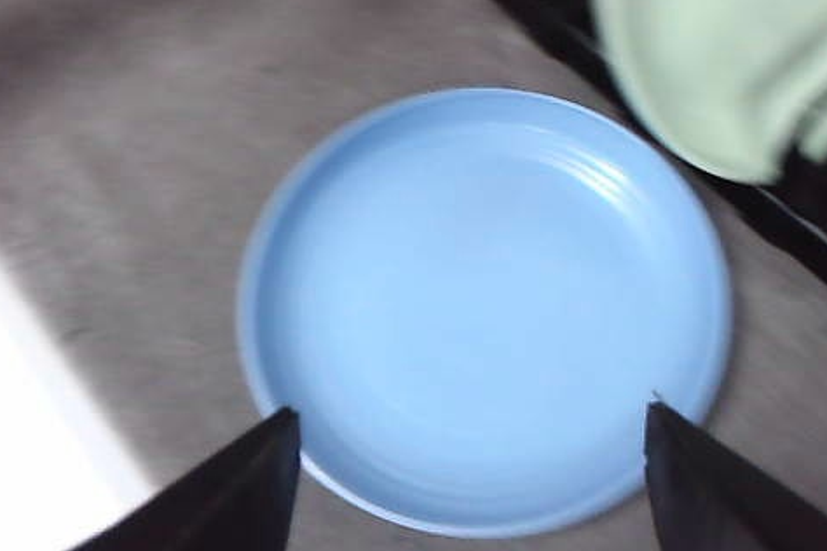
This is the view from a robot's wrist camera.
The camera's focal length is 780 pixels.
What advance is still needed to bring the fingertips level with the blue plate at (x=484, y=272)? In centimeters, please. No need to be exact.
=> 22
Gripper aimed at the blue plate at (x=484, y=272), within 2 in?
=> no
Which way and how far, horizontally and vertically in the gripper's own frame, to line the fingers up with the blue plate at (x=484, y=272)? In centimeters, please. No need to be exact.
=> 1 to the right, then 7 down
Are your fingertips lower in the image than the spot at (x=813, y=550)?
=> no
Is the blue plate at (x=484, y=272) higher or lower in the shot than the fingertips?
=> higher
